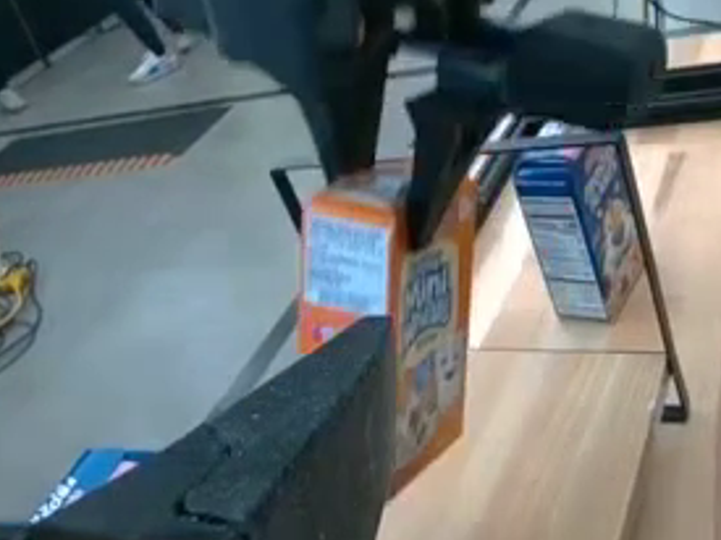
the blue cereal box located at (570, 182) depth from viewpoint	0.497 m
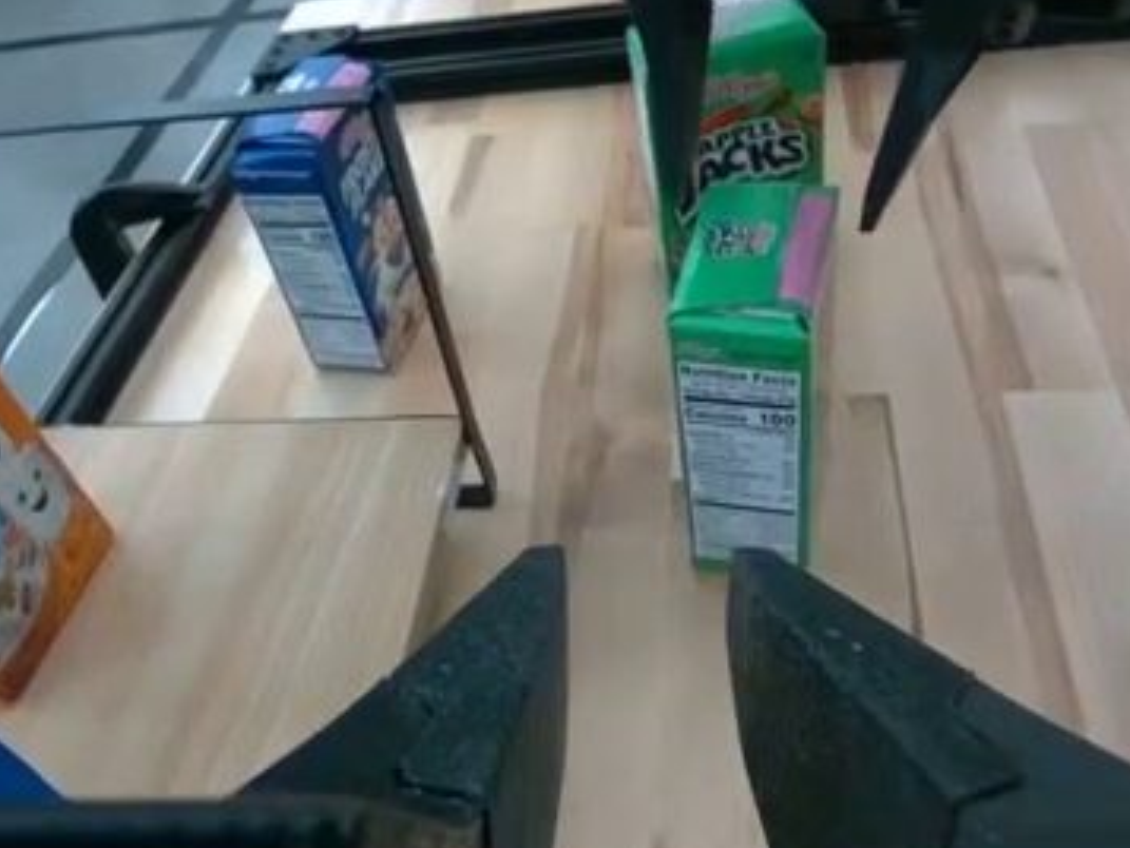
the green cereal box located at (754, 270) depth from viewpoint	0.296 m
